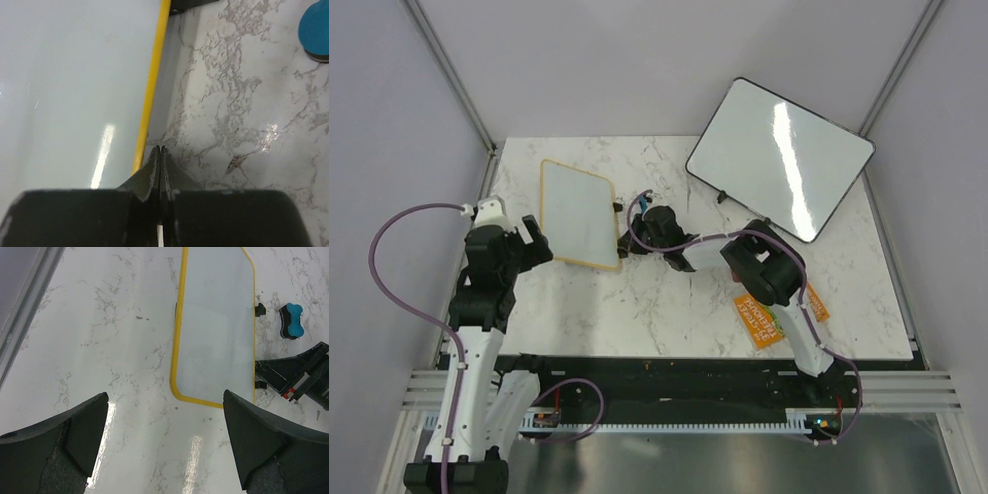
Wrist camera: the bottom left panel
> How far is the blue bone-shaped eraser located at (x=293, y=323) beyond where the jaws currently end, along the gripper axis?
9.8 inches
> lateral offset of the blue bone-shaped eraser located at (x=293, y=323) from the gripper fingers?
right by 10.0 inches
